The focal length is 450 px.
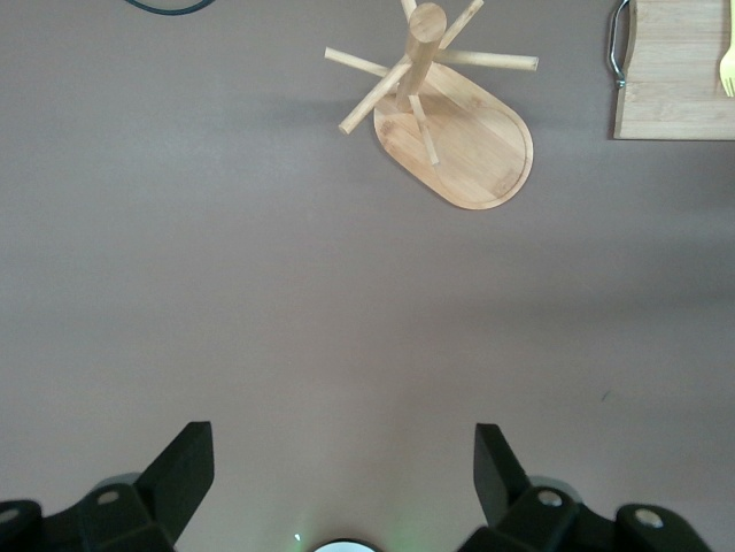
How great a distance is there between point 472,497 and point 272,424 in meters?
0.325

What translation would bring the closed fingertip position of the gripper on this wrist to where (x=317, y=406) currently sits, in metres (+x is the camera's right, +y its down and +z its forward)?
(-0.069, 0.123, 0.491)

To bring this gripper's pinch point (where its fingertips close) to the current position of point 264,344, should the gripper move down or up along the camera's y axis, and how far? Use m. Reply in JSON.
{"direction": "down", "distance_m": 0.029}

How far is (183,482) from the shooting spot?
0.128m

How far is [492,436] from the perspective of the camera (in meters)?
0.139

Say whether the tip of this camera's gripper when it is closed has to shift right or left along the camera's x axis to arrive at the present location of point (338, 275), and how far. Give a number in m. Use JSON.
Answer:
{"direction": "left", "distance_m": 0.035}

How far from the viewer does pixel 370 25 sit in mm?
554

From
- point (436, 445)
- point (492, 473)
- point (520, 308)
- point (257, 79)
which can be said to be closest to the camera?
point (492, 473)

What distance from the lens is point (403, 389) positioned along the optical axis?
647mm

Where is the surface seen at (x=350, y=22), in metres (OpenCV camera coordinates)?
(-0.026, -0.324, 0.554)

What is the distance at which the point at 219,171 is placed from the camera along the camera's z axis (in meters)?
0.593

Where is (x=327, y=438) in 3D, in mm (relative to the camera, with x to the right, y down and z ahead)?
(-65, 236, 665)

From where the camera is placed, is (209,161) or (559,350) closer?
(209,161)

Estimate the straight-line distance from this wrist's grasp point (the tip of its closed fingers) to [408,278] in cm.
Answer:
46.0

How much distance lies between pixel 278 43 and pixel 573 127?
15.48 inches

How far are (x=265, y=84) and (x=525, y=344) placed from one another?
49.6cm

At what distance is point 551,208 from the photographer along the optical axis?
23.34 inches

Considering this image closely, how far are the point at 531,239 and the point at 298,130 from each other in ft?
1.126

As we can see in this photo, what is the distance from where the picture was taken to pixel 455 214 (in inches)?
23.53

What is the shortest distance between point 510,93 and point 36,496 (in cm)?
92.0

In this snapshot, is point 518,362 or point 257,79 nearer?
point 257,79

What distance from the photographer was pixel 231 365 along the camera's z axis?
0.646 meters

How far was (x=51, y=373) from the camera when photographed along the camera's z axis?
2.146 feet

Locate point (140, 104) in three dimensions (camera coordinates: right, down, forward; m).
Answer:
(-0.302, -0.231, 0.578)

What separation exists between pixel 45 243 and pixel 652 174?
0.831 meters

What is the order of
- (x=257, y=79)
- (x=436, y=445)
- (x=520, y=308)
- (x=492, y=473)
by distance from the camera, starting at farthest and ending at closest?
1. (x=436, y=445)
2. (x=520, y=308)
3. (x=257, y=79)
4. (x=492, y=473)

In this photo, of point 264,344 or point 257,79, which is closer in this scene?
point 257,79
